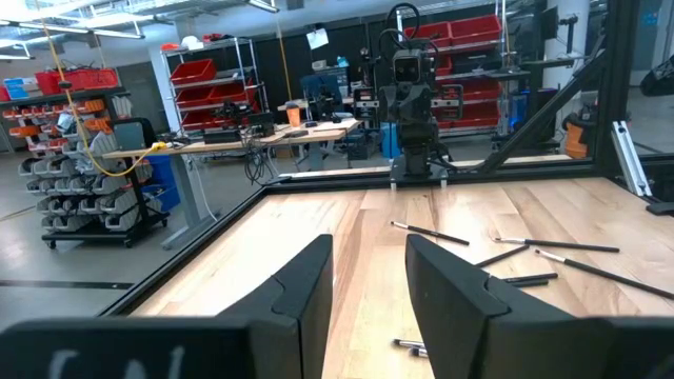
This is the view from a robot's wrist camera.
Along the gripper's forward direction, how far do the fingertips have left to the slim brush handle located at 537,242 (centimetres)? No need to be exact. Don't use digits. Thirty-two centimetres
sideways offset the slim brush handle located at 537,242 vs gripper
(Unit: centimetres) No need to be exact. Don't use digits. Right twenty-six centimetres
